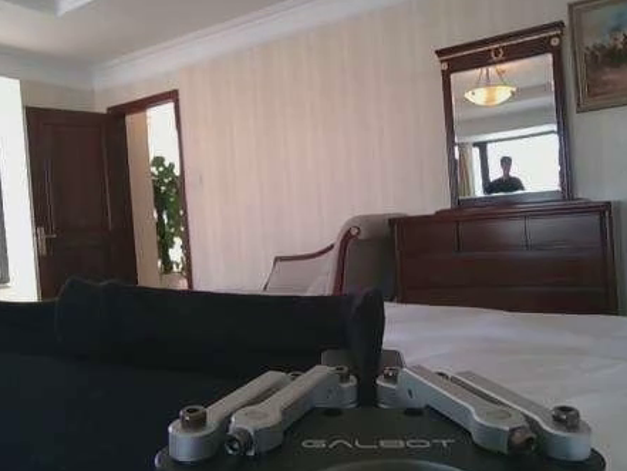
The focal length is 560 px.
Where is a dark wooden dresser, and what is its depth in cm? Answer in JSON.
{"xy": [516, 256], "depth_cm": 282.8}
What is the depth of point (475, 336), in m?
1.113
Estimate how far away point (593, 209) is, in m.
2.631
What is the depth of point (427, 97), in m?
3.543
